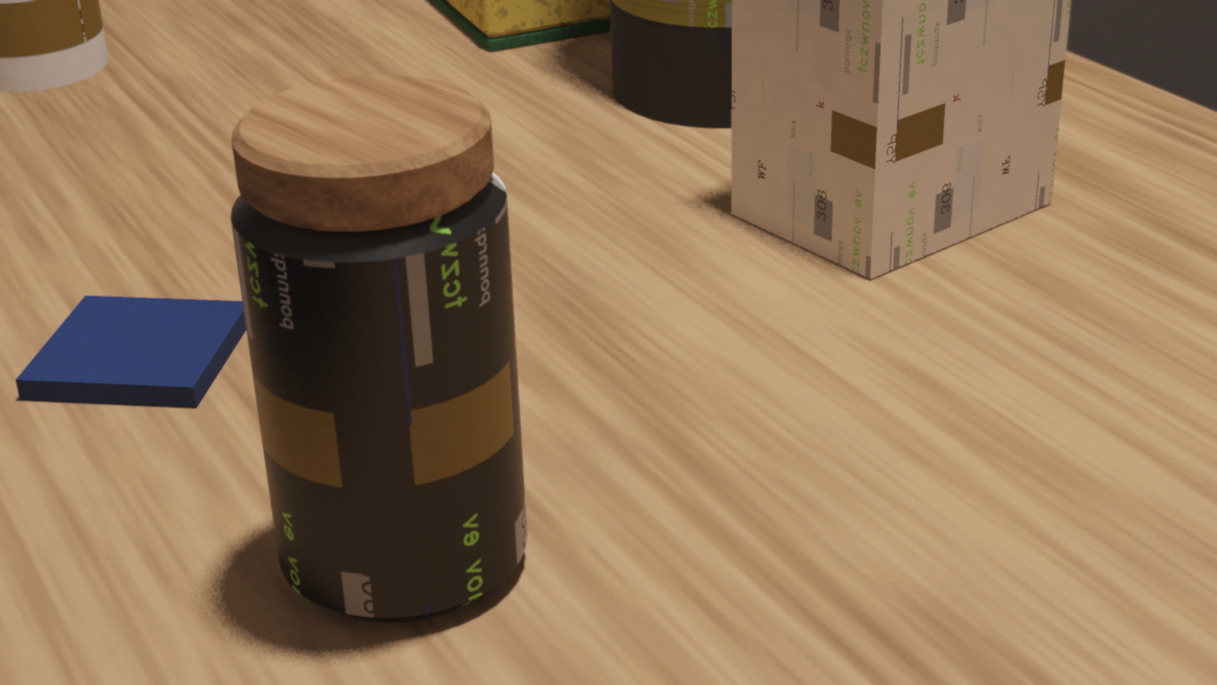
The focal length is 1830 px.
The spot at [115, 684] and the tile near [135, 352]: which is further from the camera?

The tile near [135, 352]

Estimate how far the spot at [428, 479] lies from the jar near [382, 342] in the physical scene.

About 3.7 cm

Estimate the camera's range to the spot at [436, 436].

About 40.3 cm

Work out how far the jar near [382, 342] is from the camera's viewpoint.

About 38.8 cm

